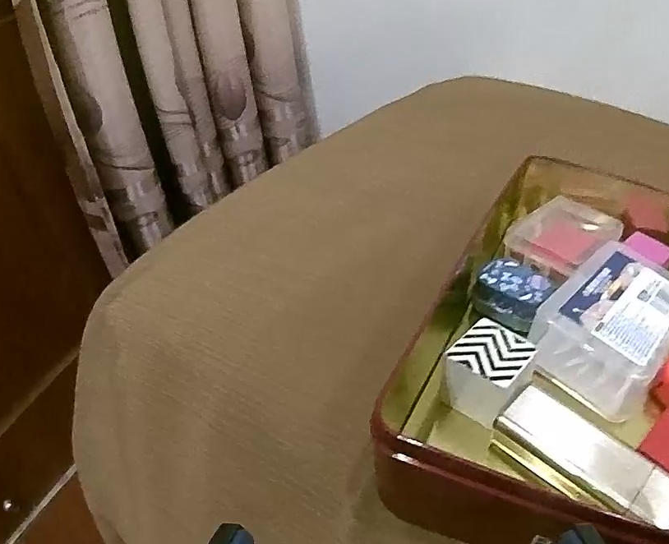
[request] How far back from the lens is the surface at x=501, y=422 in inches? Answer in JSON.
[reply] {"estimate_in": 7.4}
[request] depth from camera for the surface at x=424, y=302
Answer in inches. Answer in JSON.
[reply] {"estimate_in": 11.1}
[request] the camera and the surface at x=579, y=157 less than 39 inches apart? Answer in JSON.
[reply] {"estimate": true}
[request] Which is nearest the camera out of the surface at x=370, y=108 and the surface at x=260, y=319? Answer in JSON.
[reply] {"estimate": "surface at x=260, y=319"}
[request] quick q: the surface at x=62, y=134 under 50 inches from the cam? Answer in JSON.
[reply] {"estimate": true}
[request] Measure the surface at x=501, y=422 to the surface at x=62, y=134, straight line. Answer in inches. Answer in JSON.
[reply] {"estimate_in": 27.7}
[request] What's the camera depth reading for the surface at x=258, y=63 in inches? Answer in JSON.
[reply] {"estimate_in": 31.9}
